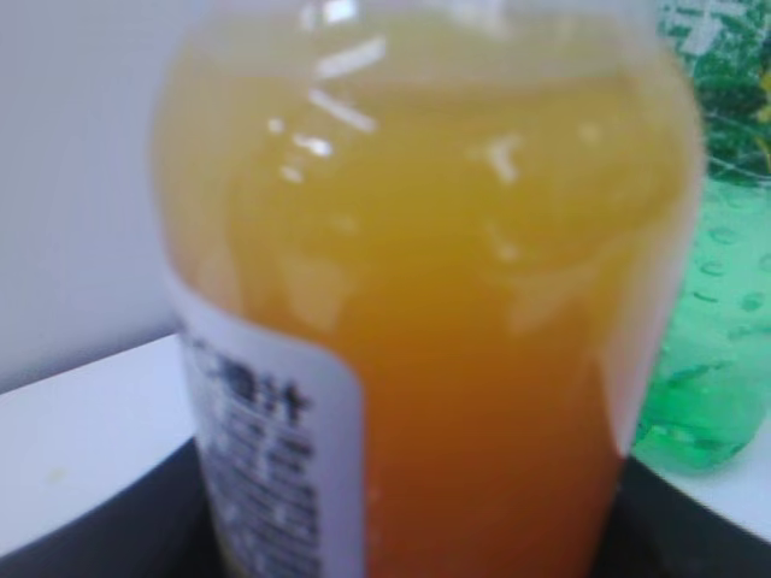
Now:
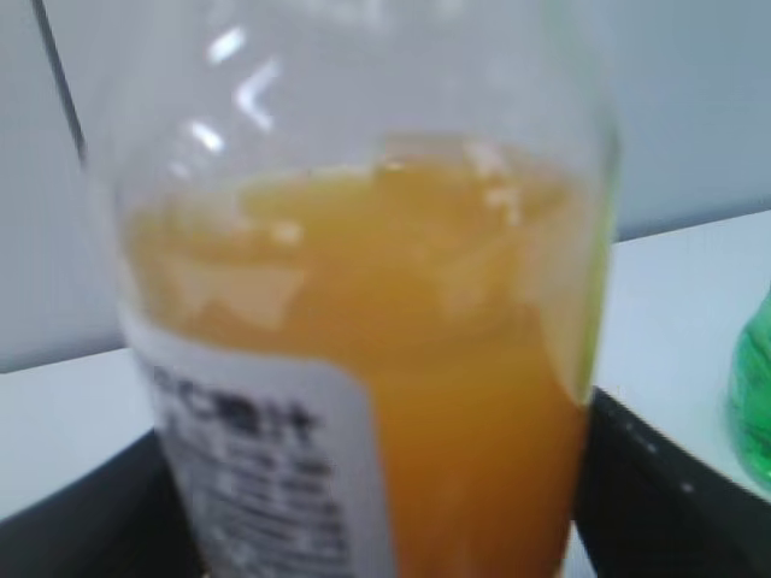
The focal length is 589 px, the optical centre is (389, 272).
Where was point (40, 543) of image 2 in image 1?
on the gripper
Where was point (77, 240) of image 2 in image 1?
out of view
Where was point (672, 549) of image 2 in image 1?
on the gripper
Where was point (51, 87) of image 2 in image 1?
out of view
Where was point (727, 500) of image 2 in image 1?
on the gripper
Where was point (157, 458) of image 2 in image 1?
on the gripper
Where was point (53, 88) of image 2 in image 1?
out of view
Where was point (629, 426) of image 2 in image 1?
on the gripper
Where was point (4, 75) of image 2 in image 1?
out of view
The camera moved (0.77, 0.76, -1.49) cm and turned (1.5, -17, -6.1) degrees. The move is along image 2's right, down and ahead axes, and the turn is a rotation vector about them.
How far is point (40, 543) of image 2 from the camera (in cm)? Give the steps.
Same point in image 1: it moves with the camera, so can't triangulate
Depth by eye ≈ 6.7 cm
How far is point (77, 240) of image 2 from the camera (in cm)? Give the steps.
Same point in image 1: out of view, so can't triangulate
Depth by eye ≈ 20.4 cm
